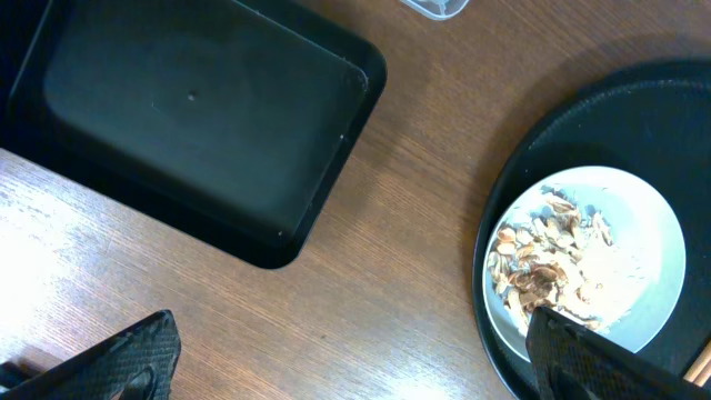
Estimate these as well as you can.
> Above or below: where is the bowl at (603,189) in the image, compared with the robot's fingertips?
above
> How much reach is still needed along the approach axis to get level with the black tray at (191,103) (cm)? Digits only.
22.6
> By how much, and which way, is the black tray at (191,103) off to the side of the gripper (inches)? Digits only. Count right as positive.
-5.3
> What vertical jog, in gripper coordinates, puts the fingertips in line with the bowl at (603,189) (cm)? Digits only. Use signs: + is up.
-6.0
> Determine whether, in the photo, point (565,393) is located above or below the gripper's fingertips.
below
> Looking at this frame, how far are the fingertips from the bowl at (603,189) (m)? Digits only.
0.322
